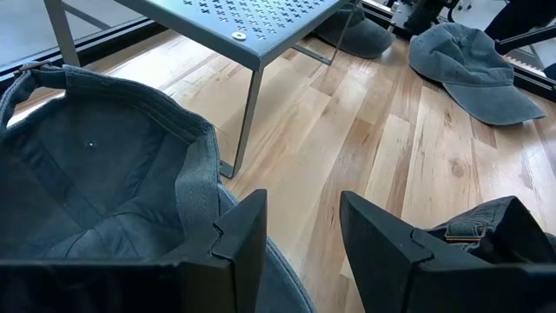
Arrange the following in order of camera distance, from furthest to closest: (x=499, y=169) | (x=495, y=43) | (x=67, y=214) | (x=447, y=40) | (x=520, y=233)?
(x=495, y=43)
(x=447, y=40)
(x=499, y=169)
(x=67, y=214)
(x=520, y=233)

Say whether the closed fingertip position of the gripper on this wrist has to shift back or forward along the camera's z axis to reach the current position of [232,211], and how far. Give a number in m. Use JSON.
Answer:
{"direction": "back", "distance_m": 0.026}

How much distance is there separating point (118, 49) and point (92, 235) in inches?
11.37

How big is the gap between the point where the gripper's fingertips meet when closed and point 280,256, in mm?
92

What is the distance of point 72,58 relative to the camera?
0.29 metres

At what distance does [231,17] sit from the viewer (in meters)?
0.22

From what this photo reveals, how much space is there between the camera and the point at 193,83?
0.38 m

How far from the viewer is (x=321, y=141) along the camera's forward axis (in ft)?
1.19

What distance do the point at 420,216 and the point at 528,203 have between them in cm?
19.0

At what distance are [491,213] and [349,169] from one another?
160 millimetres

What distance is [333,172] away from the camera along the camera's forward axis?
331 mm

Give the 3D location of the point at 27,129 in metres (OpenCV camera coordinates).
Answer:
(-0.170, -0.019, 0.187)

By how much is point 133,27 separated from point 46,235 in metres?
0.32

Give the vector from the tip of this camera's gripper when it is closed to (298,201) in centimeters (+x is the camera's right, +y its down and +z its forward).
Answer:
(0.9, 2.5, 18.3)

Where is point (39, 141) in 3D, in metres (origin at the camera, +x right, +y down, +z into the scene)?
(-0.168, -0.012, 0.195)

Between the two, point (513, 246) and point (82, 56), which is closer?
point (513, 246)

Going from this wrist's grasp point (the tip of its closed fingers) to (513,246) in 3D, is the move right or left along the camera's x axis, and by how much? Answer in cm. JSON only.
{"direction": "right", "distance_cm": 14.2}

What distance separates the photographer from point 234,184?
0.29 meters

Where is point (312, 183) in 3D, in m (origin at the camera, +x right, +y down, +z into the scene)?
(0.036, 0.027, 0.313)

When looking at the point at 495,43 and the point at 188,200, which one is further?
the point at 495,43

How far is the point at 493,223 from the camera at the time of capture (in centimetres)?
18.8

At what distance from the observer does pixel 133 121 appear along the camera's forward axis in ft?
0.69

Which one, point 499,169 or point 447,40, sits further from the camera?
point 447,40

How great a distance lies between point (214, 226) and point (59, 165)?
0.20 meters

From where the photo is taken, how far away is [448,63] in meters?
0.52

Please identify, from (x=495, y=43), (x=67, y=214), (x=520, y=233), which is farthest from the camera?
(x=495, y=43)

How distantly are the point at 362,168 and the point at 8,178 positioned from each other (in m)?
0.33
